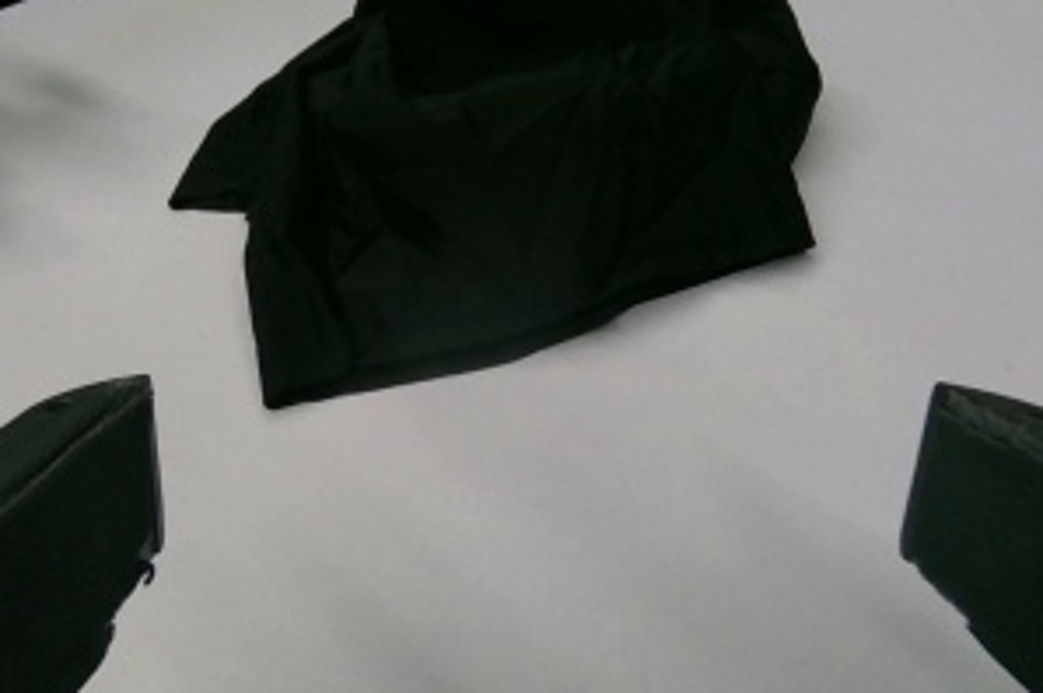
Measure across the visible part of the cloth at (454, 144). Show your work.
Physical size ≈ 19.7 cm
Edge pixels: (250, 220), (794, 18)
Size in the image = √((794 - 250)² + (220 - 18)²) = 580 px
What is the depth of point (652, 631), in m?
0.153
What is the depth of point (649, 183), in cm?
22.0
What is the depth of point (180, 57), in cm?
40.4
